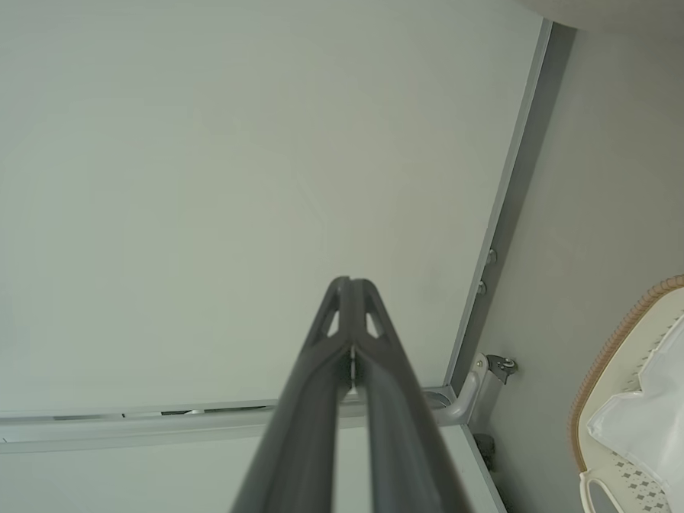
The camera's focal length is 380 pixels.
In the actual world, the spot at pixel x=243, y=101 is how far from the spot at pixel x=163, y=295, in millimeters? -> 430 millimeters
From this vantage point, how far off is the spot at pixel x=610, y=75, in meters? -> 0.57 meters
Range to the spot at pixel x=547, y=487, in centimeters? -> 72 centimeters
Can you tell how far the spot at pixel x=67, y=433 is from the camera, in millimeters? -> 835 millimeters
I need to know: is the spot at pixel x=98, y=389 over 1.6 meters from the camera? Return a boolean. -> false
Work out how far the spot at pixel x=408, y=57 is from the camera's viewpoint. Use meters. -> 0.61 meters
